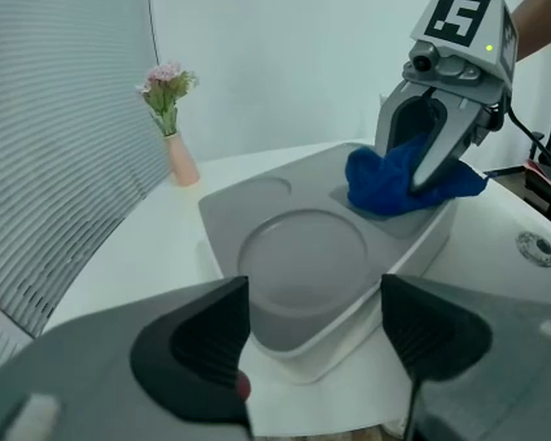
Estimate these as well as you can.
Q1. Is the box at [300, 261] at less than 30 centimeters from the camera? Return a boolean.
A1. True

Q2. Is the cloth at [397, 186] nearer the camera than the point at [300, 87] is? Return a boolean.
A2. True

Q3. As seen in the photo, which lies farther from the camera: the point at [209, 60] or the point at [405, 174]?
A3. The point at [209, 60].

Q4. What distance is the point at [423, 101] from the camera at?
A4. 12.7 centimeters.

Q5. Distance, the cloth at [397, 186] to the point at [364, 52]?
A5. 110.2 centimeters.

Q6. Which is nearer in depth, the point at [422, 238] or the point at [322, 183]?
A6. The point at [422, 238].

